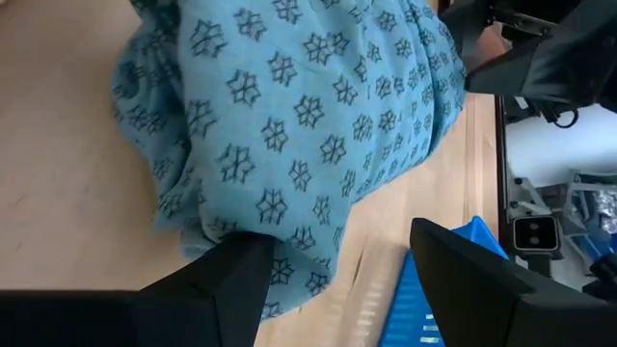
Query: What depth does the camera see the point at (442, 328) at?
Result: 8.4 centimeters.
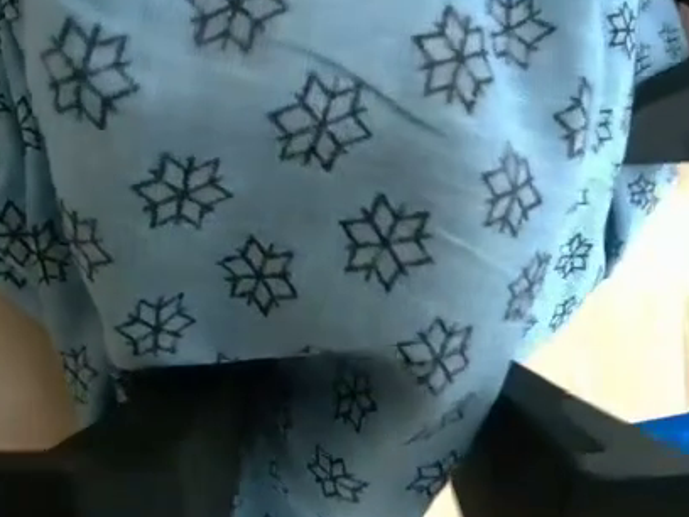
Query: What depth does the camera see the point at (2, 32) at?
Result: 8.2 centimeters.
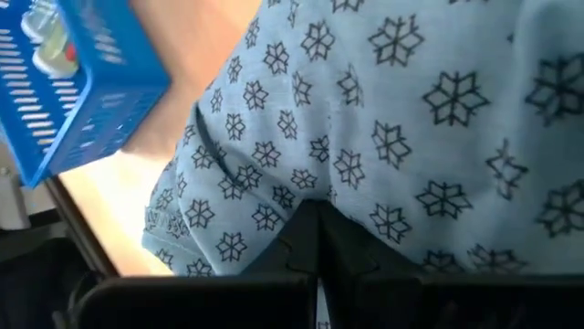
Query: What depth does the camera see the point at (323, 111) at?
Result: 9.1 centimeters.
